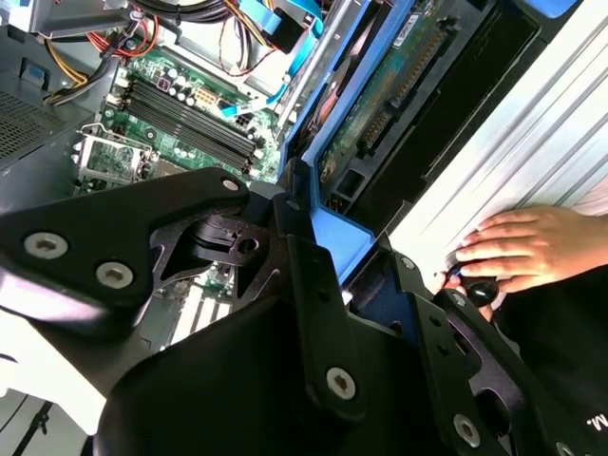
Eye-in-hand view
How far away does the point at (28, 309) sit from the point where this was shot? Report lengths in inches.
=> 2.4 in
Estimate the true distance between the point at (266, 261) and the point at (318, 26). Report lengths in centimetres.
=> 22.3 cm
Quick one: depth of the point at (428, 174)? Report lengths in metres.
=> 0.133 m
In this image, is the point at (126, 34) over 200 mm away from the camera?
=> yes
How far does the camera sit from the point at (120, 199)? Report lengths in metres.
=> 0.084 m
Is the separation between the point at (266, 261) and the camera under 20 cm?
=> yes
